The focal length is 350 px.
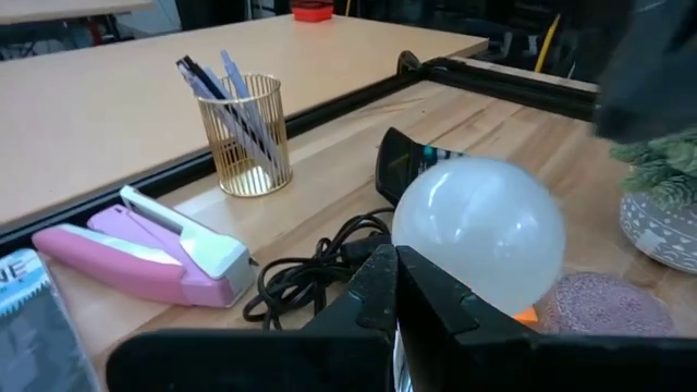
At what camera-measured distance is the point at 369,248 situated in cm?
25.1

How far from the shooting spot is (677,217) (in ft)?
0.801

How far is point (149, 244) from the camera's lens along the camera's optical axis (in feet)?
0.829

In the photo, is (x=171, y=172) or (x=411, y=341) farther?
(x=171, y=172)

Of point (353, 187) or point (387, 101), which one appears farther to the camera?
point (387, 101)

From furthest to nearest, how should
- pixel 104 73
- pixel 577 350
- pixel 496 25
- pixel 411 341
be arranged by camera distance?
pixel 104 73 > pixel 496 25 > pixel 411 341 > pixel 577 350

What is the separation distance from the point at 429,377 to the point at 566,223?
303 millimetres

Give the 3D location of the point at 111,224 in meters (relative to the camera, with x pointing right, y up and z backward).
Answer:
(-0.189, -0.020, -0.275)

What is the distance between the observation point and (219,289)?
0.750 ft

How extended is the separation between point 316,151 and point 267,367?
0.398m

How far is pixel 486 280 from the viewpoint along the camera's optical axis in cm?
11.4

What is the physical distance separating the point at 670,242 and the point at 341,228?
9.53 inches

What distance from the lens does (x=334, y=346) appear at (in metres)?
0.033

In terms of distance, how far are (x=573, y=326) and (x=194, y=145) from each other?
43.2cm

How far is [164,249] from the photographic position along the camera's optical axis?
248 millimetres

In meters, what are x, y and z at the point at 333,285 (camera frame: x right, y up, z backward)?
(-0.013, -0.063, -0.258)

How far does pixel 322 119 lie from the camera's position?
483 mm

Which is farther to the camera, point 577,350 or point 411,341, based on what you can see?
point 411,341

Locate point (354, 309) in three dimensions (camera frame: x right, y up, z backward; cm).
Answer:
(0.1, -2.0, -6.4)

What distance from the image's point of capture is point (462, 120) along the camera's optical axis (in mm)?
494

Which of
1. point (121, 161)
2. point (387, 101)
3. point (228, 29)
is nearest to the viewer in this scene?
point (121, 161)

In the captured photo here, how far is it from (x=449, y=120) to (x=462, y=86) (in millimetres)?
142

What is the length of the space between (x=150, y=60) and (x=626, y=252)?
91.0 centimetres
